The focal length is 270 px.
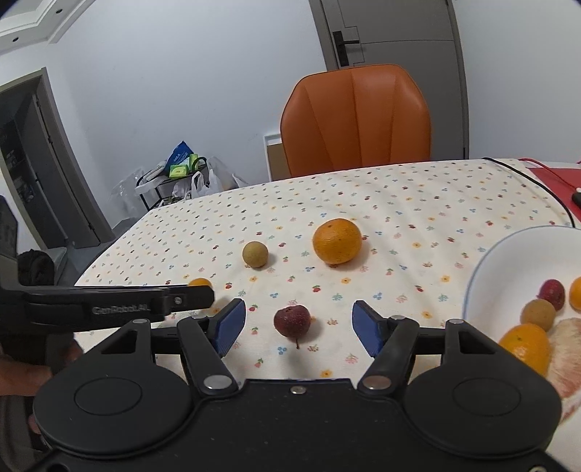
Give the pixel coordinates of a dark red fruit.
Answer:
(292,321)

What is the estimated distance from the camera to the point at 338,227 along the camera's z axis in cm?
23.6

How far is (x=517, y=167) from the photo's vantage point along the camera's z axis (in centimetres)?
31.3

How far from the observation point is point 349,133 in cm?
85.3

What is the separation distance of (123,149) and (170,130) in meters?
0.601

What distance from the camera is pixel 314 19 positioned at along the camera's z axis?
4.114ft

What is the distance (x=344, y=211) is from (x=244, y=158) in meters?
1.751

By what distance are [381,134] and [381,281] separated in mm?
728

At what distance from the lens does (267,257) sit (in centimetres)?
27.3

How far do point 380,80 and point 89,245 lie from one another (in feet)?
10.830

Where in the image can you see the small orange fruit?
[200, 282]

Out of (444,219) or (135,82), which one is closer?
(444,219)

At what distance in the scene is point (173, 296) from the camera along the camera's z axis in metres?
0.155

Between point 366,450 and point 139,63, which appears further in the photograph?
point 139,63

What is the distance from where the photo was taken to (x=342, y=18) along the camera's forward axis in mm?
1225

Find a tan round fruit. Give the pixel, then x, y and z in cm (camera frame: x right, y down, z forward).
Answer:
[255, 254], at (-4.3, 1.5, 26.7)

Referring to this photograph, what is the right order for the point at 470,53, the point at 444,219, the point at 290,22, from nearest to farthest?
the point at 444,219 → the point at 470,53 → the point at 290,22

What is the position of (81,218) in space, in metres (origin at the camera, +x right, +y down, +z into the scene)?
(-2.388, -0.228, 2.263)

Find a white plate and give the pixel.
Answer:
[483,275]

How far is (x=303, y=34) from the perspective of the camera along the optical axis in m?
1.341

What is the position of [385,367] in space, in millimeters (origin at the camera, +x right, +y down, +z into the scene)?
(23, 34, 63)
